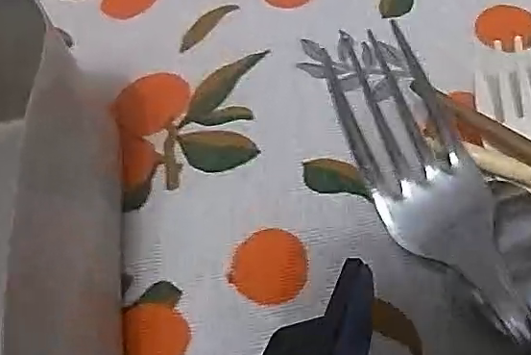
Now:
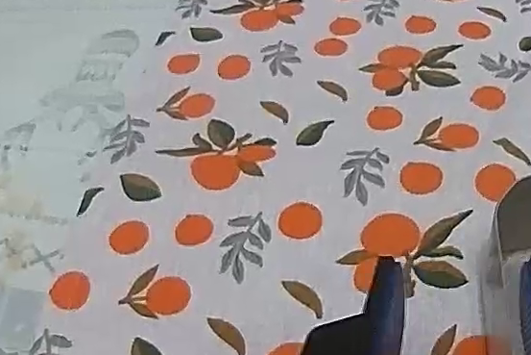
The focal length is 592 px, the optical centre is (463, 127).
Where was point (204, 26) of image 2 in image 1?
out of view
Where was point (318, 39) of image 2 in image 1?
out of view
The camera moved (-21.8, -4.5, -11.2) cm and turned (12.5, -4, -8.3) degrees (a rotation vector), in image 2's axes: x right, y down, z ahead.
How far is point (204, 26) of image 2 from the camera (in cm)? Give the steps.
Same point in image 1: out of view, so can't triangulate
Depth by eye ≈ 37.7 cm
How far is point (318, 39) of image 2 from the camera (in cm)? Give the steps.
Same point in image 1: out of view, so can't triangulate
Depth by eye ≈ 37.5 cm
